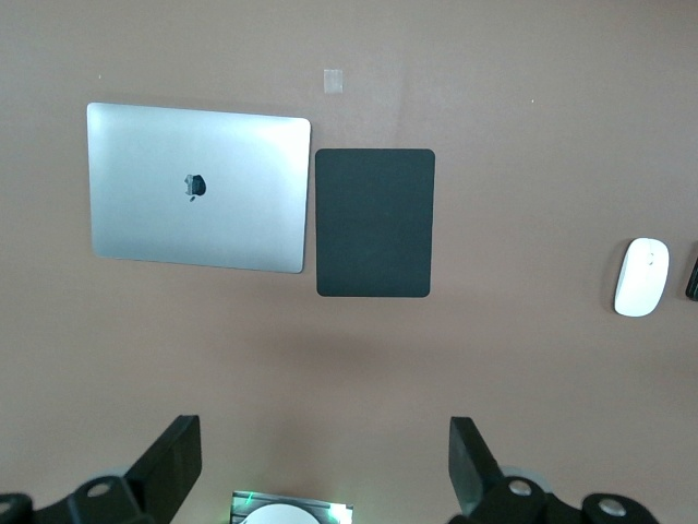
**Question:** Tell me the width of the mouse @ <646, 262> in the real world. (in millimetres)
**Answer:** 62 millimeters.

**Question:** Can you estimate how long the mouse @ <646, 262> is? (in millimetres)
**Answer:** 110 millimeters.

